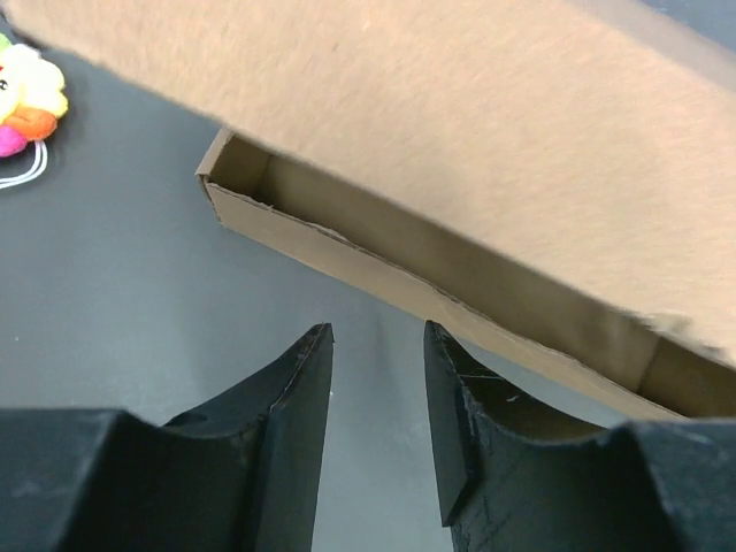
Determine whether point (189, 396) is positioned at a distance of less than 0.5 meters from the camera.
yes
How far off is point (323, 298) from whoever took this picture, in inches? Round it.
I'd estimate 9 inches.
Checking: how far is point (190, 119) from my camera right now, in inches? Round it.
Estimated at 9 inches.
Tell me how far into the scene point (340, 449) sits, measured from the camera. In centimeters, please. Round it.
22 centimeters from the camera.
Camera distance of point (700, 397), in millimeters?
Maybe 245 millimeters.
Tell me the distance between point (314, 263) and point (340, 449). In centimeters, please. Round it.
Around 9 centimeters.
